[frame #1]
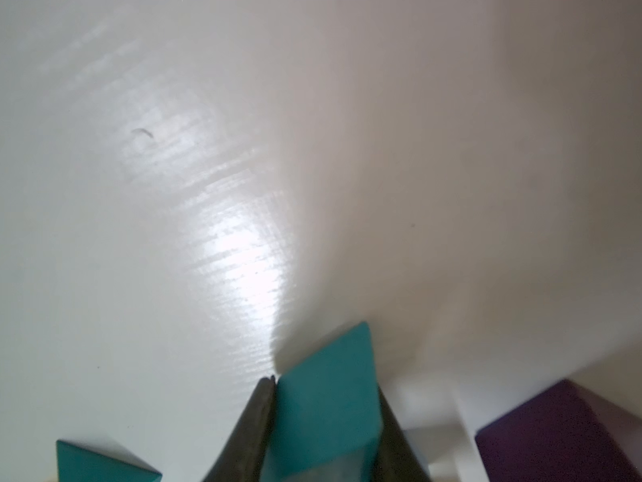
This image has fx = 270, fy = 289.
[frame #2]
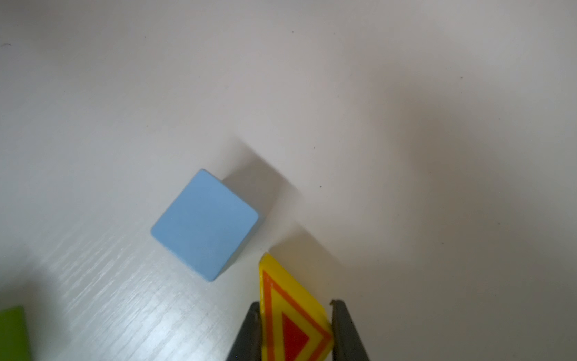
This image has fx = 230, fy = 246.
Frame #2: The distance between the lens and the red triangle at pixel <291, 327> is 7.3 cm.
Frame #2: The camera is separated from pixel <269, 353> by 6.7 cm.
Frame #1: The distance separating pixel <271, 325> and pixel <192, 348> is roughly 3.4 cm.
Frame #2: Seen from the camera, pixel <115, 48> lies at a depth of 12.6 cm.
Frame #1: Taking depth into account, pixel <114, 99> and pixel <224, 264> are 4.6 cm apart.
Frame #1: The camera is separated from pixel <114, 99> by 6.2 cm.
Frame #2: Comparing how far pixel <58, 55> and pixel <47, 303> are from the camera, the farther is pixel <58, 55>.
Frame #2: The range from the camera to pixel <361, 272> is 11.8 cm.
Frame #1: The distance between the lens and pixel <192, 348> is 10.0 cm.
